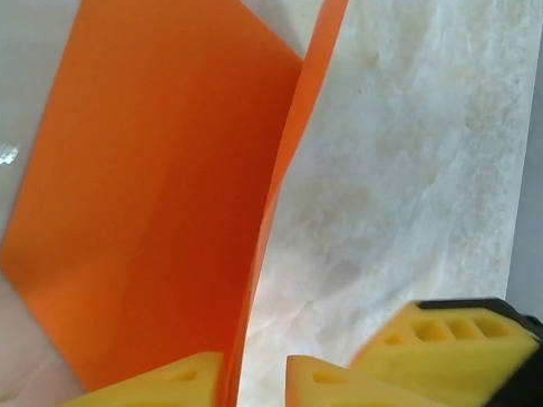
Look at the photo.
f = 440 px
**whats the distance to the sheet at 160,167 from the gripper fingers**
~69 millimetres

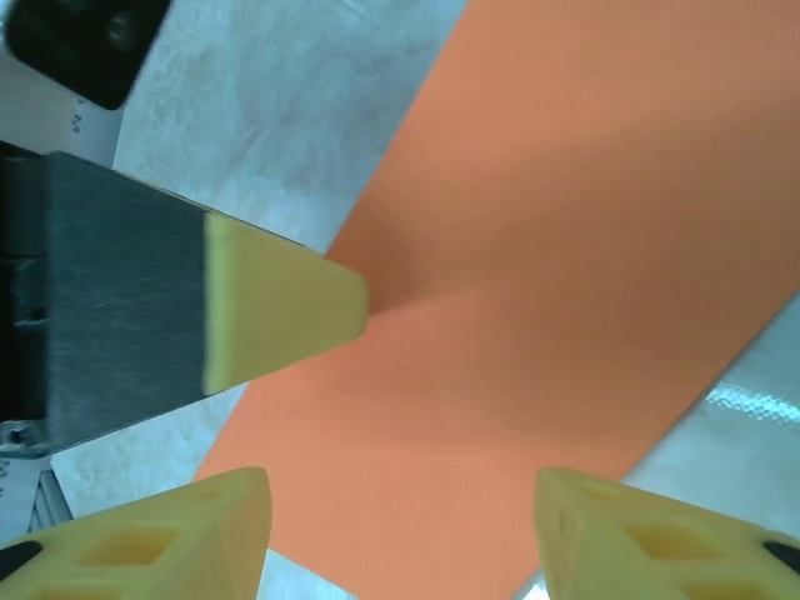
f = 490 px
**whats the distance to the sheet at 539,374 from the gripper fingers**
~56 millimetres

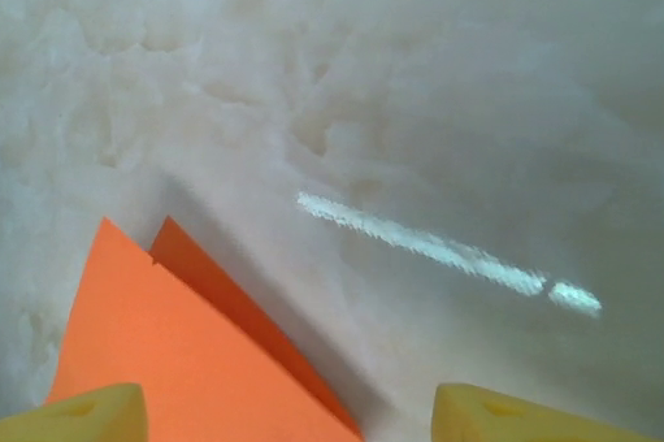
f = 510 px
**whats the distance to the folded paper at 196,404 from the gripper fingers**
~65 millimetres

